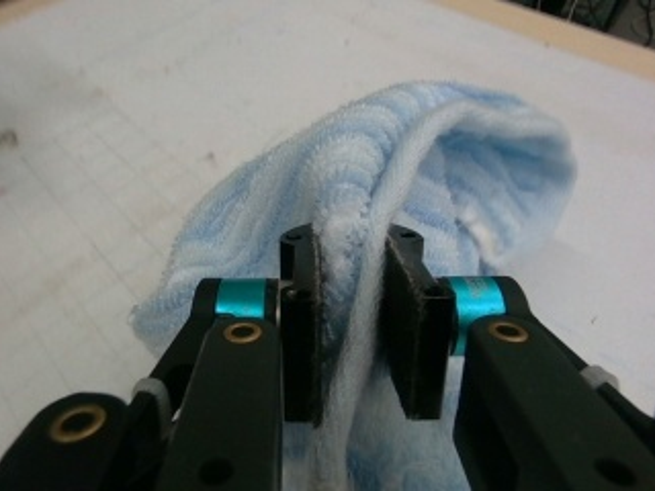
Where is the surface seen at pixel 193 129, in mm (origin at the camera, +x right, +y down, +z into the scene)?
(-89, -77, 290)

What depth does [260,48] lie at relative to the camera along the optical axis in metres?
0.345

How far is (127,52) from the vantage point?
1.156 feet

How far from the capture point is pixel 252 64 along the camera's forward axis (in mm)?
333

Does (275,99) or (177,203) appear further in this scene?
(275,99)

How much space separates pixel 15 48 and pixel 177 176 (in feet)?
0.795

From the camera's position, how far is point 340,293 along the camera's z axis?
0.092m

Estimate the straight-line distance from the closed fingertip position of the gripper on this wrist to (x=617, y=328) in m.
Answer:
0.155

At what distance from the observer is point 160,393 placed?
62 millimetres

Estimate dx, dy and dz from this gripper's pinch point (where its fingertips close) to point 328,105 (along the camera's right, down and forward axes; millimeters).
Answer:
(-2, -101, 187)

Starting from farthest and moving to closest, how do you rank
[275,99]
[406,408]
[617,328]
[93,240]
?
[275,99]
[93,240]
[617,328]
[406,408]

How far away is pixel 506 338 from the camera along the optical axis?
68 millimetres

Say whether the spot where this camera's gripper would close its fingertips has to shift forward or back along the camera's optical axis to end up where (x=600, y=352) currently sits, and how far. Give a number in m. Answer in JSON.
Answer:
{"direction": "forward", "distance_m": 0.082}

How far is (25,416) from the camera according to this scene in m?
0.183

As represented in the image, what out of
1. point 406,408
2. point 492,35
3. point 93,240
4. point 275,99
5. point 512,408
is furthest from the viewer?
point 492,35

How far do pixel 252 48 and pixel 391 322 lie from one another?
0.316 meters

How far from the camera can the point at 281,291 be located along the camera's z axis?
8.1 cm

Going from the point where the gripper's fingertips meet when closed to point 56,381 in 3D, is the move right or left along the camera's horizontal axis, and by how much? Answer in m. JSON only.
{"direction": "left", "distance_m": 0.124}

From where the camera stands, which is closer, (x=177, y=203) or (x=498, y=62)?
(x=177, y=203)

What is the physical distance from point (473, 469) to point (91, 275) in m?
0.215

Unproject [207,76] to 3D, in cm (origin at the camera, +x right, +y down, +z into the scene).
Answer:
(-9.0, -12.6, 32.6)

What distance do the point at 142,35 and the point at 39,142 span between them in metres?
0.138

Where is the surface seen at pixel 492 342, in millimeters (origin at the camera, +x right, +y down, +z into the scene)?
(24, 14, 67)

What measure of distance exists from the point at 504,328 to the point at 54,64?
405 mm

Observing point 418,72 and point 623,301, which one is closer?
point 623,301

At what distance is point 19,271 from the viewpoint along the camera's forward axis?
0.229m
